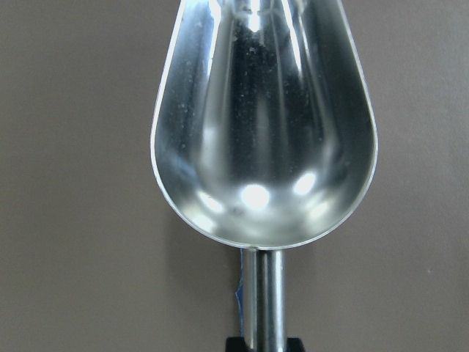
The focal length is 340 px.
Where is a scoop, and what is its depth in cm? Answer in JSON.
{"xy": [264, 144], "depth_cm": 15.4}
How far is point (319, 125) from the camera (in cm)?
15.5
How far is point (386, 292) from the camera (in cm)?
21.9
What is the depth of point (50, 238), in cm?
22.8
